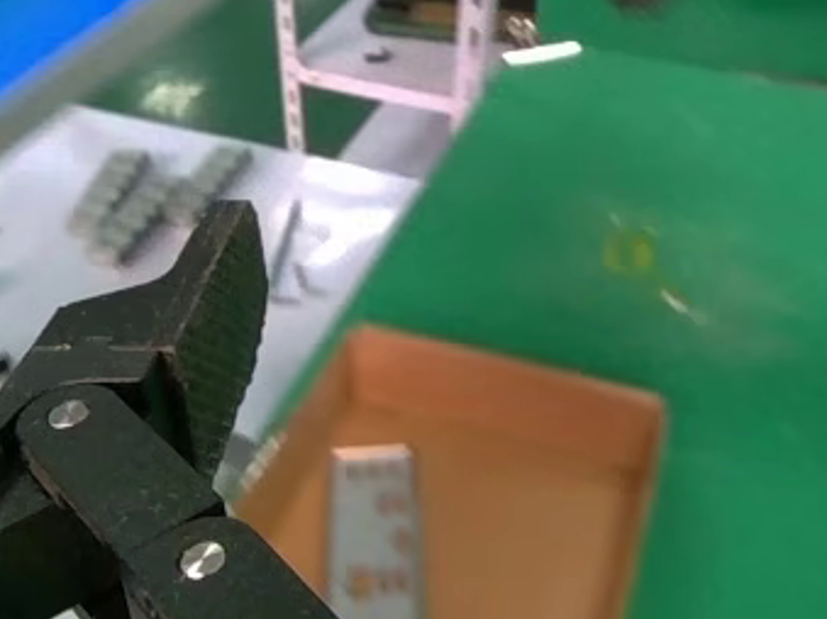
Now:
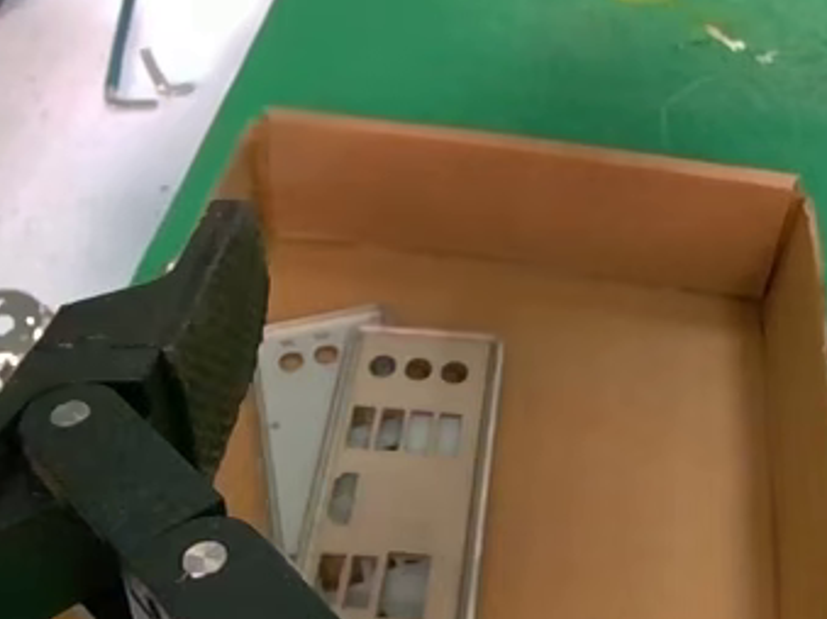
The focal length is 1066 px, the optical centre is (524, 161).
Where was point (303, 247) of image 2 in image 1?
[370, 411]
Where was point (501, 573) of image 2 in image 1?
[447, 607]
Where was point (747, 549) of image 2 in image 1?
[592, 615]
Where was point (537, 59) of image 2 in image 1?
[541, 304]
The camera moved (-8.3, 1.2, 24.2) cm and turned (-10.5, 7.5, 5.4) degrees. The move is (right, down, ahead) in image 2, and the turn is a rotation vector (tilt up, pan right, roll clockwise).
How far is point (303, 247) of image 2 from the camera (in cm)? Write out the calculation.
Same point in image 1: (370, 411)
Lens distortion: small
With the camera's turn undone = (370, 411) rotated by (10.5, -7.5, -5.4) degrees = (245, 235)
Disparity in x = 245 - 303 = -58 px
Pixels from centre = 245 - 524 = -279 px
Depth = (focal length * move right - pixels from centre * move ahead) / disparity = (1066 * (-8.3) - (-279) * 24.2) / (-58) = (-8847.8 - (-6751.8)) / (-58) = -2096 / (-58) = 36.1 cm
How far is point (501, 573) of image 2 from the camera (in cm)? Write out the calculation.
Same point in image 1: (447, 607)
Lens distortion: small
With the camera's turn undone = (447, 607) rotated by (10.5, -7.5, -5.4) degrees = (345, 408)
Disparity in y = 408 - 573 = -165 px
Pixels from centre = 408 - 161 = 247 px
Depth = (focal length * move down - pixels from centre * move ahead) / disparity = (1066 * 1.2 - 247 * 24.2) / (-165) = (1279.2 - 5977.4) / (-165) = -4698.2 / (-165) = 28.5 cm
